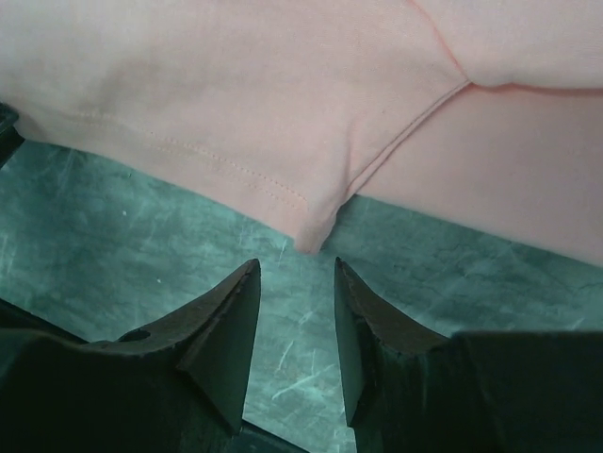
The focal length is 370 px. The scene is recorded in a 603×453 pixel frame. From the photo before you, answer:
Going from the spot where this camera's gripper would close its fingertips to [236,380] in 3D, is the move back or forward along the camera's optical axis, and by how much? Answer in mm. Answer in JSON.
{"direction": "back", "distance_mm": 41}

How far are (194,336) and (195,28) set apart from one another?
11.8cm

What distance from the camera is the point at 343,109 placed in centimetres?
14.1

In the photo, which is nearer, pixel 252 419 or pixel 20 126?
pixel 20 126

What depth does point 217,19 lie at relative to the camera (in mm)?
136

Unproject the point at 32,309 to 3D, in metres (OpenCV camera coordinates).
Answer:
(-0.210, 0.064, 0.279)

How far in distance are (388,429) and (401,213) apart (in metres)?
0.11

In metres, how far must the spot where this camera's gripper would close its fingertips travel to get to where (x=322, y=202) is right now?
0.03

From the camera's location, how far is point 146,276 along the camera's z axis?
8.81 inches

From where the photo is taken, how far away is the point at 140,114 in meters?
0.17

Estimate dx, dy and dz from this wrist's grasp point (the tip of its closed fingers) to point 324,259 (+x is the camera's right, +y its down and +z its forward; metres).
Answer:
(0.013, -0.002, 0.028)

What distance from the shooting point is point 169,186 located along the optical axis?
0.19 metres

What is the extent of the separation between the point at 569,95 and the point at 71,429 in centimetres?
15.5

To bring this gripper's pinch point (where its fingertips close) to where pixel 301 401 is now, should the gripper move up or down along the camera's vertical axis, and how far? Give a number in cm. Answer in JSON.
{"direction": "down", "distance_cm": 8.5}

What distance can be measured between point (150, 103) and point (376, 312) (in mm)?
137

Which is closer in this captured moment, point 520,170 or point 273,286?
point 520,170

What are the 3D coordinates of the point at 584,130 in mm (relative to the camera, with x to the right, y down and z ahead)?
(94, -32, 125)

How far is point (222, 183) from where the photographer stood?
17.7 centimetres

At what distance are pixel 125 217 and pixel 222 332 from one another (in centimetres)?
15.1

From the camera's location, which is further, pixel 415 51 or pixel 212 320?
pixel 415 51

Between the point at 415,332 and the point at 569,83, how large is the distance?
0.10 m

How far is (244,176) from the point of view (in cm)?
17.3

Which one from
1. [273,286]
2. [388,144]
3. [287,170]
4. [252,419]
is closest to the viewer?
[388,144]

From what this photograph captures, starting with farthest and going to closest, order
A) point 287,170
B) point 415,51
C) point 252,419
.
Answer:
point 252,419, point 287,170, point 415,51

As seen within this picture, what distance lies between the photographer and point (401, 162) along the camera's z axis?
14.9 centimetres

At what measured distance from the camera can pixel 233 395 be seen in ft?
0.34

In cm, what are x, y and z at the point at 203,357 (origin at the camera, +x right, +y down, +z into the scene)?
(-2.1, 2.7, 7.5)
